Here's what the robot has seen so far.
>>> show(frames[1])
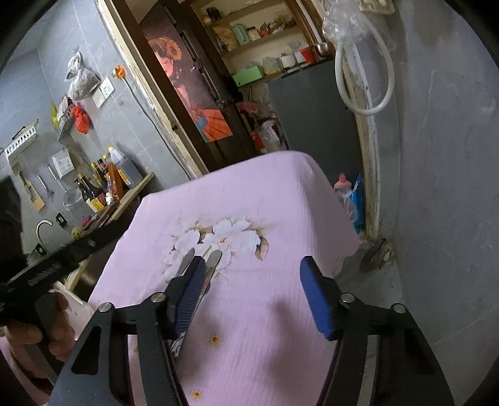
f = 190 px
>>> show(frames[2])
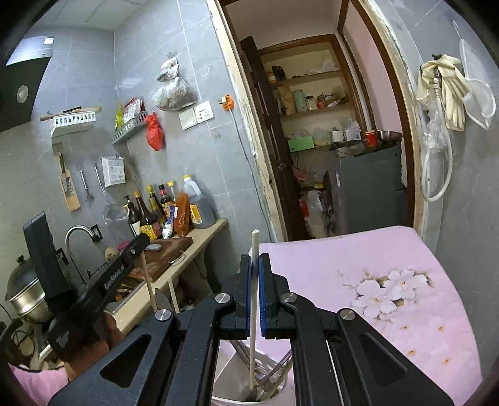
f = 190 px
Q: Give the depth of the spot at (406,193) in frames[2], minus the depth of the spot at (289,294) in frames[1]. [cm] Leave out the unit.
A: 75.0
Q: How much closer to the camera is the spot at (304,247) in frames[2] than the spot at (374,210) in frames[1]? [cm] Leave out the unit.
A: 24.1
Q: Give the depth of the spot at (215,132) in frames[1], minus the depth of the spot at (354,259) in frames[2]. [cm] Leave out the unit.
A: 109.5
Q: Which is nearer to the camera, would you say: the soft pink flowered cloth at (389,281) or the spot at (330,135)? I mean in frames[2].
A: soft pink flowered cloth at (389,281)
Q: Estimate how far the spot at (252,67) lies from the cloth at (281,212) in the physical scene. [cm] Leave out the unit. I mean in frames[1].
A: 179.8
